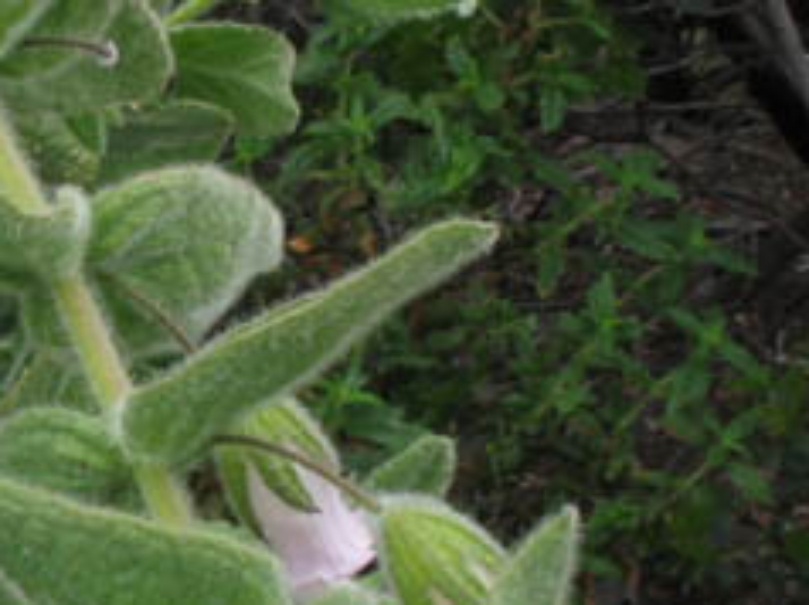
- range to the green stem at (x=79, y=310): 52.2 cm
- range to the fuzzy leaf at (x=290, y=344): 48.3 cm
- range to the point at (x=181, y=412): 49.4 cm
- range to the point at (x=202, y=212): 52.5 cm
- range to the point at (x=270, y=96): 71.9 cm
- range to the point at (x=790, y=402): 142.7 cm
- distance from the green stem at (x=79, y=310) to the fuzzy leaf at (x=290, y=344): 5.0 cm
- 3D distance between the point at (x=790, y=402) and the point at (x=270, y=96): 75.1 cm
